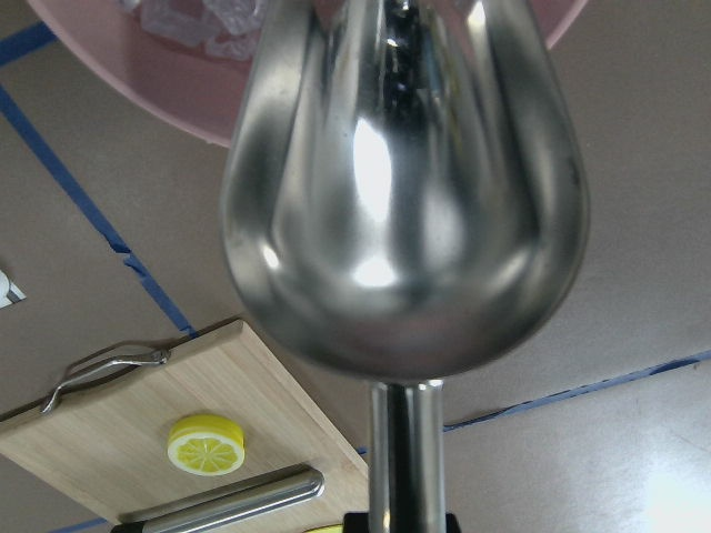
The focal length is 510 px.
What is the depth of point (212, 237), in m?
0.327
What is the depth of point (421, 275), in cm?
10.3
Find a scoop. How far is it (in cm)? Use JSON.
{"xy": [406, 197], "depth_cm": 10.3}
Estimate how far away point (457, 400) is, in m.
0.440
